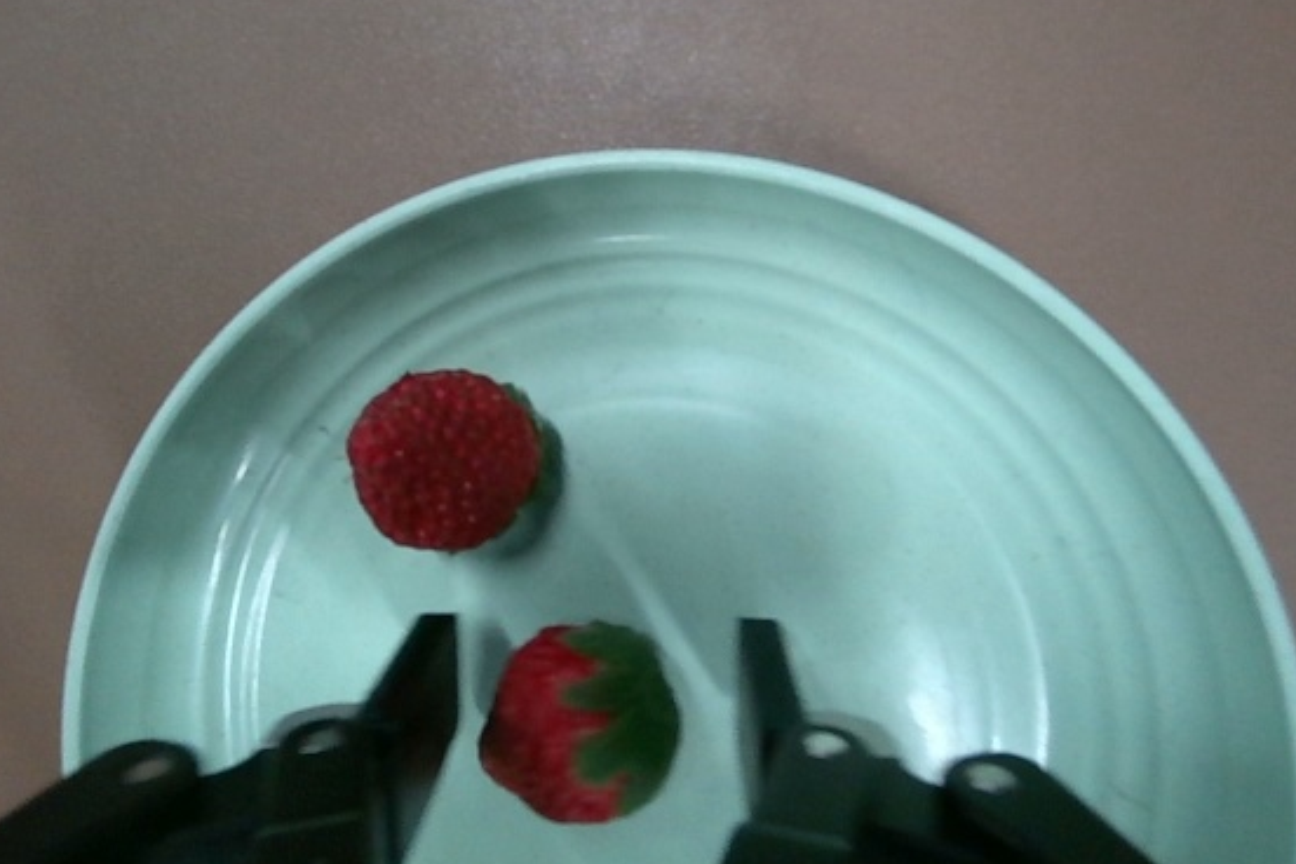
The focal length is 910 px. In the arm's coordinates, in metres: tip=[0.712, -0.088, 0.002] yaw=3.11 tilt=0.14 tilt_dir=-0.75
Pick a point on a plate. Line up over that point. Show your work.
Plate: at (999, 487)
Going straight down, the gripper lands at: (596, 699)
Error right in the image ≈ 0.070 m
Error up in the image ≈ 0.038 m
Image right, in the arm's axes = (cos(yaw), sin(yaw)) = (cos(3.11), sin(3.11)) = (-1.000, 0.032)
Image up, in the arm's axes = (-sin(yaw), cos(yaw)) = (-0.032, -1.000)
Move = error right × image right + error up × image up = 0.070 × (-1.000, 0.032) + 0.038 × (-0.032, -1.000) = (-0.071, -0.036) m
New position = tip + move = (0.712, -0.088) + (-0.071, -0.036) = (0.641, -0.124) m
Length of the move = √((-0.071)² + (-0.036)²) = 0.080 m
Lined up to begin with (within 0.02 m)? 0.080 ≥ 0.02, so no
